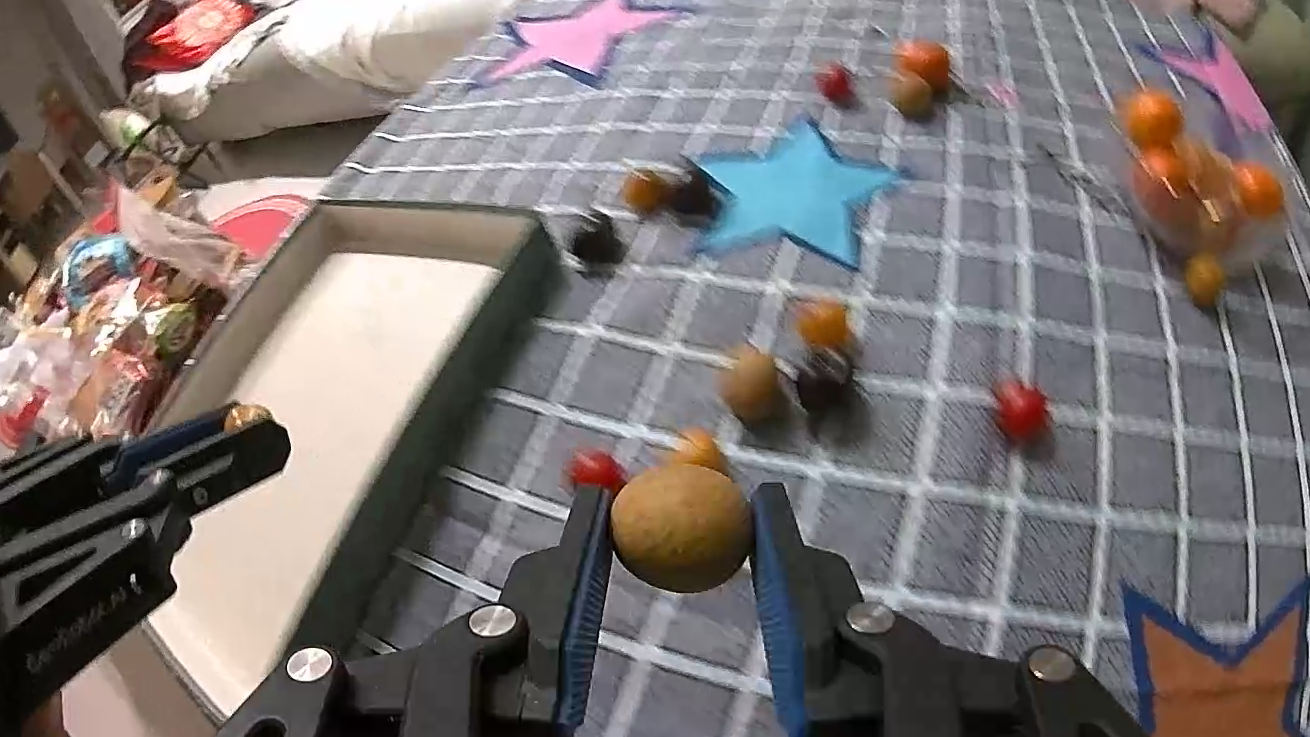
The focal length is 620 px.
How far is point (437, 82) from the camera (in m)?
0.527
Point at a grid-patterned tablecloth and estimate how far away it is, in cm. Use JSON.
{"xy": [1043, 538], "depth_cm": 18.8}
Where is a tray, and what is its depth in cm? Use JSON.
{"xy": [363, 358], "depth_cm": 31.2}
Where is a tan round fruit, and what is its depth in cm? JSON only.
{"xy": [683, 530], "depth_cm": 10.6}
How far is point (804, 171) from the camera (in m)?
0.333
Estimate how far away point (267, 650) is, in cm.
21.6
